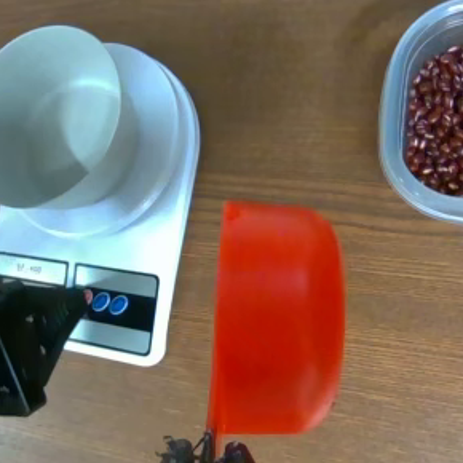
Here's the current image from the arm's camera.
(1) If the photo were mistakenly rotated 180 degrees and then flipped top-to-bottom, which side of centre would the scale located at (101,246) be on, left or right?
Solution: Right.
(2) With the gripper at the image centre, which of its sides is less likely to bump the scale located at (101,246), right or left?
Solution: Right.
